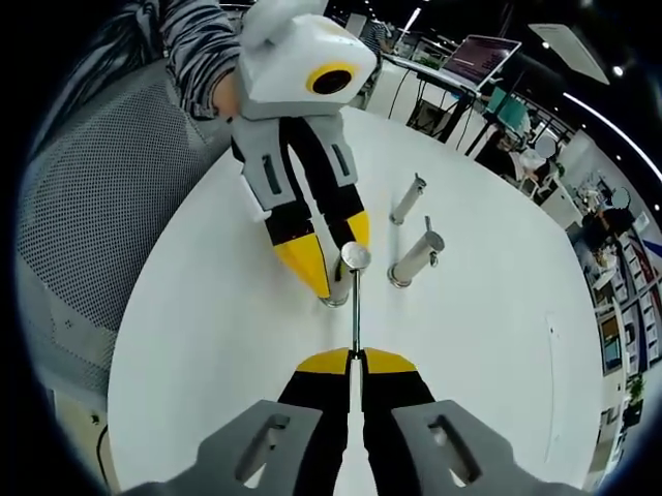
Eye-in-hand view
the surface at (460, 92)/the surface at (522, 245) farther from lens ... The surface at (460, 92)
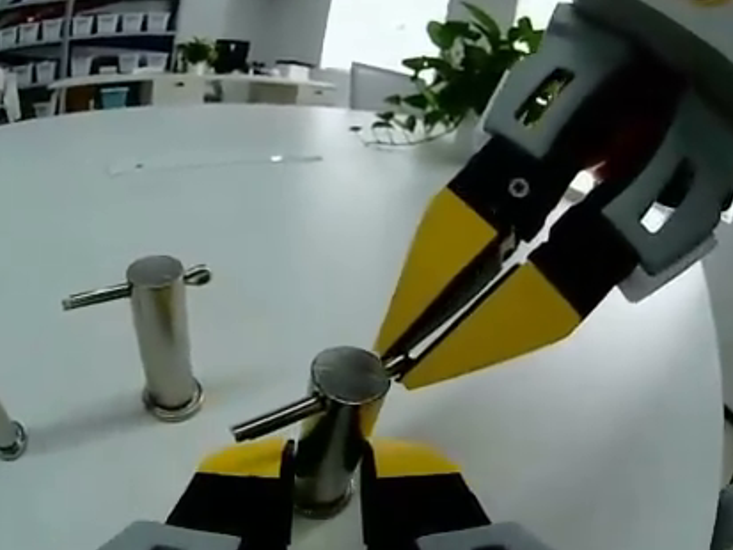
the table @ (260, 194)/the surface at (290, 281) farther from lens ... The table @ (260, 194)
